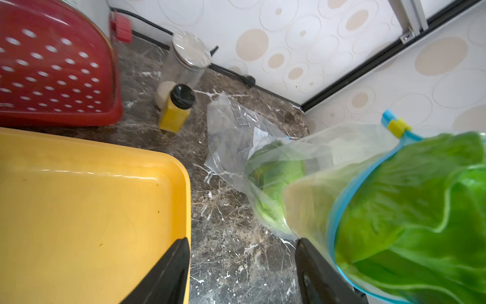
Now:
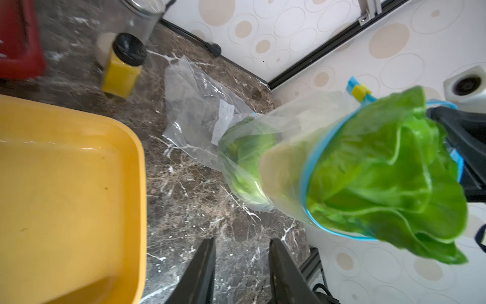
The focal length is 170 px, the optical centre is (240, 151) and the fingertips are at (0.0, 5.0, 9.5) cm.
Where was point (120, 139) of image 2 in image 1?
[171, 170]
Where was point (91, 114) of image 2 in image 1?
[151, 151]
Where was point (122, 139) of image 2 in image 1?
[173, 170]
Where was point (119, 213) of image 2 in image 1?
[168, 235]
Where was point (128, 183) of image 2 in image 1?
[176, 208]
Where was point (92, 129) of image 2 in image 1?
[151, 162]
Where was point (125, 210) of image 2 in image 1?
[173, 233]
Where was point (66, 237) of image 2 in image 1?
[128, 253]
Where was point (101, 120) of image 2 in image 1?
[158, 155]
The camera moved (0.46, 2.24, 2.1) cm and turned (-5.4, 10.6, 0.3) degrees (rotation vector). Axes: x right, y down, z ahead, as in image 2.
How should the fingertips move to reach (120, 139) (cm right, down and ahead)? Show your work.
Match in image 1: (171, 170)
Lens distortion: small, but non-square pixels can throw off triangulation
Depth by eye ≈ 25.6 cm
Right of the camera = (x − centre x) × depth ÷ focal length = (120 − 240) × 25.6 ÷ 170 = -18.1 cm
Down from the camera = (y − centre y) × depth ÷ focal length = (139 − 151) × 25.6 ÷ 170 = -1.8 cm
Offset = (right, down, depth) − fingertips = (-18.1, -1.8, 25.6) − (0.0, 5.0, 9.5) = (-18.1, -6.8, 16.1) cm
Between the fingers? no
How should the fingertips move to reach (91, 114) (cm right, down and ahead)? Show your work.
Match in image 1: (151, 151)
Lens distortion: small, but non-square pixels can throw off triangulation
Depth by eye ≈ 22.3 cm
Right of the camera ≈ -19.6 cm
Down from the camera ≈ -4.5 cm
Offset = (right, down, depth) − fingertips = (-19.6, -4.5, 22.3) − (0.0, 5.0, 9.5) = (-19.6, -9.5, 12.8) cm
Between the fingers? no
